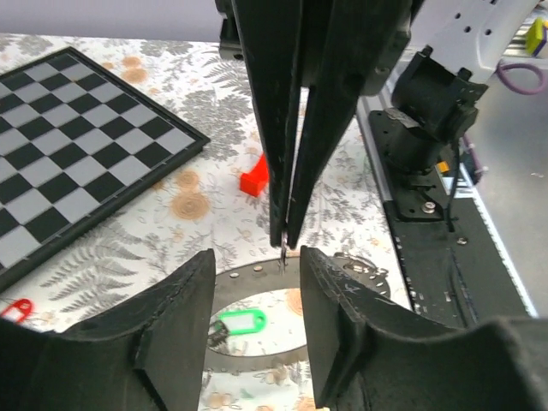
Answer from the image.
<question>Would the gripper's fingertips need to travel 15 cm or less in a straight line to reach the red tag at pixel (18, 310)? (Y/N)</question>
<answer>N</answer>
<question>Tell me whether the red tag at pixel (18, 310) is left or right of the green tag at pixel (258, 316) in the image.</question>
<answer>Left</answer>
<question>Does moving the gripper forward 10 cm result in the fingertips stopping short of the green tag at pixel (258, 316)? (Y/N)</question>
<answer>N</answer>
